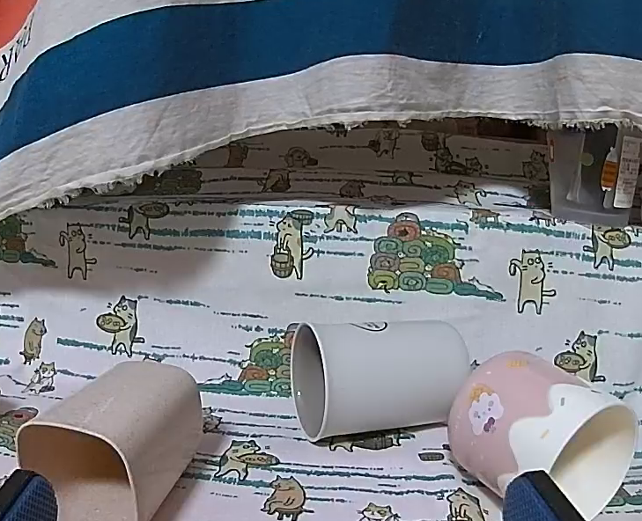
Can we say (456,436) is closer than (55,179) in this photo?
Yes

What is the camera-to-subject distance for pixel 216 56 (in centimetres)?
37.3

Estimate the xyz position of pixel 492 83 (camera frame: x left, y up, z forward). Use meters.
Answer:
(-0.148, 0.154, 0.433)

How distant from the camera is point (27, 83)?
1.127ft

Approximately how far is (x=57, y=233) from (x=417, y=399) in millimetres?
348

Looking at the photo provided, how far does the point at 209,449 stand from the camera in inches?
13.33

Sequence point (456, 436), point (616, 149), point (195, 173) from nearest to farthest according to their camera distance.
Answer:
1. point (456, 436)
2. point (616, 149)
3. point (195, 173)

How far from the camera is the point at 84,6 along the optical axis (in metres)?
0.33

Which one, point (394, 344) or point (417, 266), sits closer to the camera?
point (394, 344)

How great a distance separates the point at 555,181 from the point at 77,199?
0.42m

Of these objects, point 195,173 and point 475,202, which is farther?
point 195,173

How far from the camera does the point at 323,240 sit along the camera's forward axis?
1.422 ft

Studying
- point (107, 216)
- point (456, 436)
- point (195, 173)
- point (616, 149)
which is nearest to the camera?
point (456, 436)

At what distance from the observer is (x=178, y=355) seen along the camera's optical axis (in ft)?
1.46

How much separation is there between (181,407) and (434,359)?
17.1cm

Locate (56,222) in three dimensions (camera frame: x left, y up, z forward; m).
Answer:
(0.242, 0.040, 0.457)

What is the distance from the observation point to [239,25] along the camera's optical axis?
1.250 ft

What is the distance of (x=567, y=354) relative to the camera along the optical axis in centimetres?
40.9

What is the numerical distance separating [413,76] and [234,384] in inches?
10.93

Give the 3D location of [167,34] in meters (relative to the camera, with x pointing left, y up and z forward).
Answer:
(0.102, 0.158, 0.339)

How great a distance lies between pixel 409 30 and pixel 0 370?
1.497 feet

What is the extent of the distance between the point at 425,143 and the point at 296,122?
219 millimetres

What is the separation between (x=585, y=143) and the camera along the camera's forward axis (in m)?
0.39
